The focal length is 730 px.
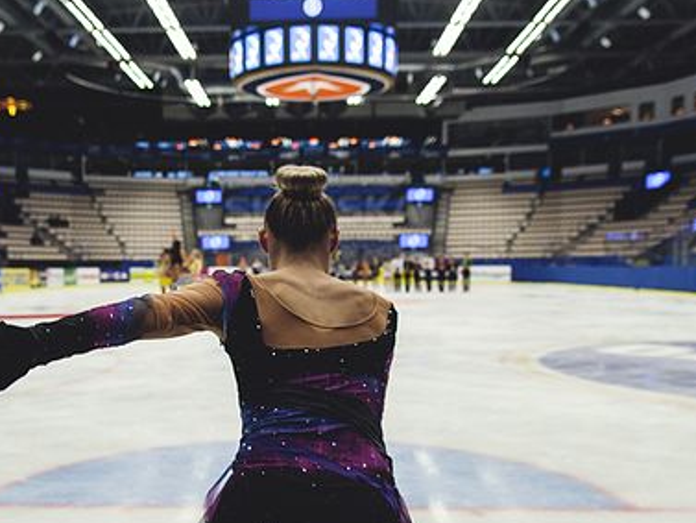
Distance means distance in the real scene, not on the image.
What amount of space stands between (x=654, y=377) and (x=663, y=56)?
34.3 m

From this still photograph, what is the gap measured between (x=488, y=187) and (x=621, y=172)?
8924 millimetres

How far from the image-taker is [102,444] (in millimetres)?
4546

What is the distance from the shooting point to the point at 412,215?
5258 cm

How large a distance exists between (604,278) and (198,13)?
21.1m

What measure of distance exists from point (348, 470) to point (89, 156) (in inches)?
2049

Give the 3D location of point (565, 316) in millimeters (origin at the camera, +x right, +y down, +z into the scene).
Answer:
(4544, 1165, 15833)

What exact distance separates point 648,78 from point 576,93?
15.5 ft

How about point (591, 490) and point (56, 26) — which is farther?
point (56, 26)

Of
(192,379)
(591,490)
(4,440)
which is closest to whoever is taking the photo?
(591,490)

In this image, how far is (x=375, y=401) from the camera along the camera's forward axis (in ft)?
4.90

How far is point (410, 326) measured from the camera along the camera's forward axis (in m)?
13.6

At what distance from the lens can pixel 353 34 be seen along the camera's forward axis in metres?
18.8

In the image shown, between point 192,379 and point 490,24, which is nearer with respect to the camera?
point 192,379

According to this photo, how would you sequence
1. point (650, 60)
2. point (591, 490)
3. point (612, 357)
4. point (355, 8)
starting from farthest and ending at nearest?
1. point (650, 60)
2. point (355, 8)
3. point (612, 357)
4. point (591, 490)

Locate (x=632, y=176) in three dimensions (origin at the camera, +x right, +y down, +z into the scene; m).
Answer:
(16.84, -5.08, 45.18)

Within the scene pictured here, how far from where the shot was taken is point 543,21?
27531 millimetres

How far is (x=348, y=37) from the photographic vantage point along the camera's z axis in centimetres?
1870

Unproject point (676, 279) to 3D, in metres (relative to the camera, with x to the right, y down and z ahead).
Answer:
(11.43, 0.64, 26.66)

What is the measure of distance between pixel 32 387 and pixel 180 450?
303cm

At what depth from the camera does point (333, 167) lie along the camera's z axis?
5248 centimetres

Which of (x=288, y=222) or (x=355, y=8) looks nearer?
(x=288, y=222)

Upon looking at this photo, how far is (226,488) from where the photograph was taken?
4.43 feet
